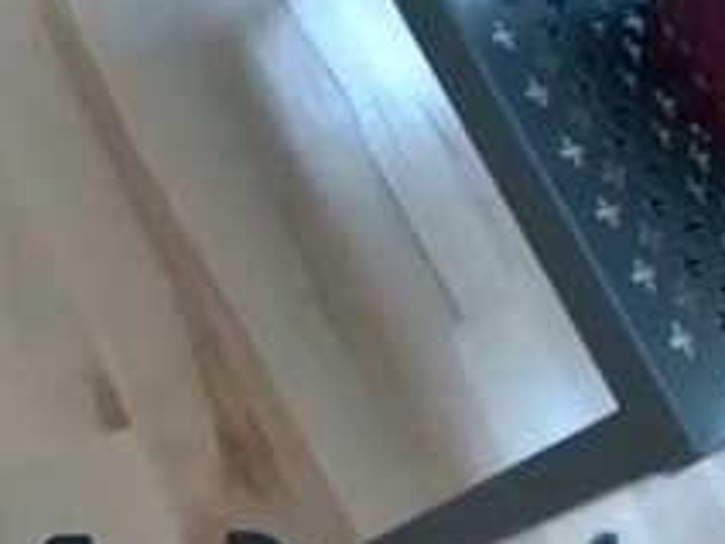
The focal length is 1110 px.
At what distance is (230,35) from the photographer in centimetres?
43.5

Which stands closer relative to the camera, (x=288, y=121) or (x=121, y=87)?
(x=121, y=87)

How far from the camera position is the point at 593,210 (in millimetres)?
266

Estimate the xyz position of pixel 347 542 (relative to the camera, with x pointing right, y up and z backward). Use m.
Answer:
(-0.005, -0.084, -0.352)

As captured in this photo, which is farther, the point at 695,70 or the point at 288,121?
the point at 288,121

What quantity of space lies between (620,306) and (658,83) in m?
0.073

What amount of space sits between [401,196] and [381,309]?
53 millimetres

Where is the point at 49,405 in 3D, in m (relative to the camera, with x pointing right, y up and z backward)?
(-0.091, -0.038, -0.318)

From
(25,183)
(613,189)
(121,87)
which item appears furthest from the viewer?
(121,87)

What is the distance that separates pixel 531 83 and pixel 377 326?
0.144m

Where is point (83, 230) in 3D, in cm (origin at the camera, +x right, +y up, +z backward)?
(-8.9, 1.4, -35.5)

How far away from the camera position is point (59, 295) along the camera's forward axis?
13.31 inches

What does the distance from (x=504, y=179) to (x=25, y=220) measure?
15.5 centimetres

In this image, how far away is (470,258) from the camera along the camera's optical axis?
1.461 ft

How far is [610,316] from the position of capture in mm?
256

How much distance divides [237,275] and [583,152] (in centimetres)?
14.1

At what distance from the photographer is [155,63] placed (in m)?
0.408

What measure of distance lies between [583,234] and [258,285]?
148 mm

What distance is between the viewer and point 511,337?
436 millimetres

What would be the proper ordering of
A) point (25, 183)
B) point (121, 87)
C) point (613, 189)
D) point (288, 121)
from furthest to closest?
point (288, 121) → point (121, 87) → point (25, 183) → point (613, 189)

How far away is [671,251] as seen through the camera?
0.272 metres

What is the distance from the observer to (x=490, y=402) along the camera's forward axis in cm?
41.5
